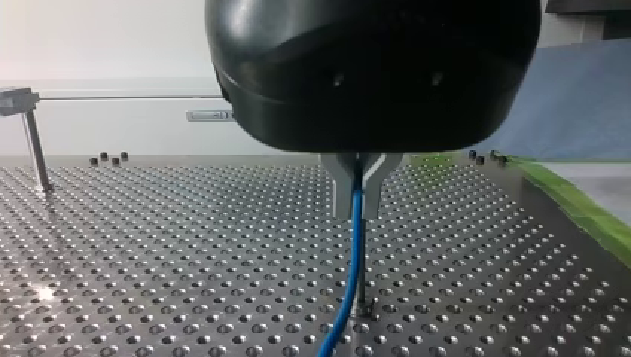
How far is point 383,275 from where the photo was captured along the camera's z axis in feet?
1.074

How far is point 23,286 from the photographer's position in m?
0.319

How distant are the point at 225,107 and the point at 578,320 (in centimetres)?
94.7

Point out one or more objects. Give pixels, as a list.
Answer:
- blue cable (351, 290)

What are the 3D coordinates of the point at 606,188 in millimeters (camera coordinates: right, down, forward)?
(321, -5, 510)

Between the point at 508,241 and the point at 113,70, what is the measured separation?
1.270 meters

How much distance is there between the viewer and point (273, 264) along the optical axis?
34.7 centimetres

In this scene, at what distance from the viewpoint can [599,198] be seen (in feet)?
1.563

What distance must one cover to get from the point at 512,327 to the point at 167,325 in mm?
204

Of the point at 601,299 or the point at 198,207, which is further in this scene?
the point at 198,207

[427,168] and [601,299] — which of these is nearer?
[601,299]

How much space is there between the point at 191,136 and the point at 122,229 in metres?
0.744

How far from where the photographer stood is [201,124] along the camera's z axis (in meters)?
1.107

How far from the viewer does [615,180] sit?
53.9 centimetres

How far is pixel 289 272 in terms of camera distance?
1.080 feet

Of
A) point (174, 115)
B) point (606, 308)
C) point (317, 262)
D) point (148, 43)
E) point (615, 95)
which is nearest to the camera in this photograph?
point (606, 308)

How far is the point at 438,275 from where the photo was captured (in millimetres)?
327

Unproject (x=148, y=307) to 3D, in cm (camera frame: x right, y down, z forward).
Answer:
(-11.0, 7.3, 28.9)
